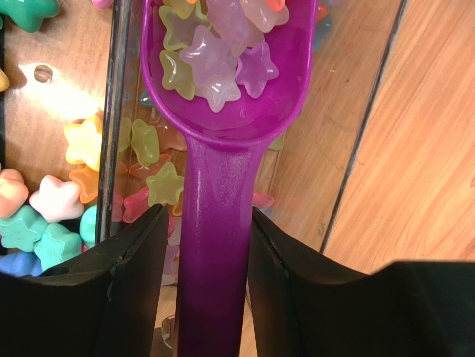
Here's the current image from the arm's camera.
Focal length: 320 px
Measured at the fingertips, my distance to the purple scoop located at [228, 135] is 61 millimeters.
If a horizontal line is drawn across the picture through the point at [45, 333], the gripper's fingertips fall above it.
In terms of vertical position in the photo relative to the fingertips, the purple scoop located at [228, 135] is further up.
